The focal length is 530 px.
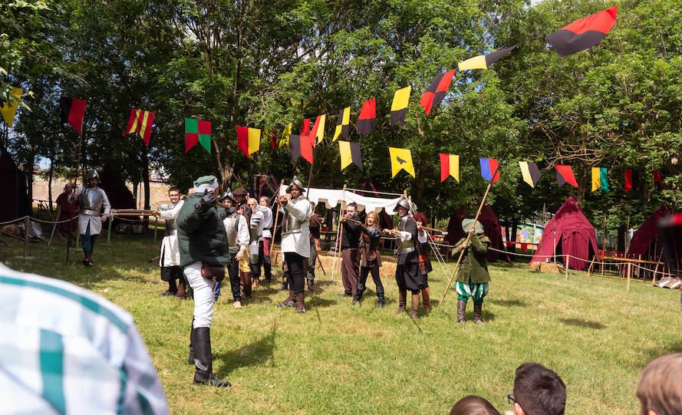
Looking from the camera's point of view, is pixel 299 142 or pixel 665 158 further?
pixel 665 158

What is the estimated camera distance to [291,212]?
8.63 m

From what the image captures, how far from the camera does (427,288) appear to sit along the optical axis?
8.92m

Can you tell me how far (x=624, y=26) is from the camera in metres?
22.1

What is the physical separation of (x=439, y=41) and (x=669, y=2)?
26.5 feet

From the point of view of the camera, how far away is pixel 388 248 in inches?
844

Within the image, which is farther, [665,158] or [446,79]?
[665,158]

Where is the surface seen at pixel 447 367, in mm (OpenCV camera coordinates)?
(1224, 1852, 6106)

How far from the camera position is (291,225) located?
8877 millimetres

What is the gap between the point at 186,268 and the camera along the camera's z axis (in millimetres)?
5126

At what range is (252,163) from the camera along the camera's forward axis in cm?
2090

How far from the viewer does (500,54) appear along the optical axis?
280 inches

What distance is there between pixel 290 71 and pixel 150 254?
335 inches

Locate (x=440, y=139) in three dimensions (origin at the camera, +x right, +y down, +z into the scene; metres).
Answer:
(3.70, -2.49, 20.37)

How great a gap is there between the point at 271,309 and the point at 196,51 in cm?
1390

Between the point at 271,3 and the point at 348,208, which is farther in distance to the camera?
the point at 271,3

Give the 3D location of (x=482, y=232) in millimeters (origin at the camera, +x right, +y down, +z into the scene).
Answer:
(2248, 415, 8597)

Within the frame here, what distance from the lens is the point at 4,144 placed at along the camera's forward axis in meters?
22.1

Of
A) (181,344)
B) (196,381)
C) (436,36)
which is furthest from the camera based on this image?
(436,36)

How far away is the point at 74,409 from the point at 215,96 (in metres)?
18.0

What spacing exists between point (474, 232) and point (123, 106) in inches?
677

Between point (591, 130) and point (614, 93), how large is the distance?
1.46 meters

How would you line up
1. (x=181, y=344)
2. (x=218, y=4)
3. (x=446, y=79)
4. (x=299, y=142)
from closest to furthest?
(x=181, y=344) → (x=446, y=79) → (x=299, y=142) → (x=218, y=4)
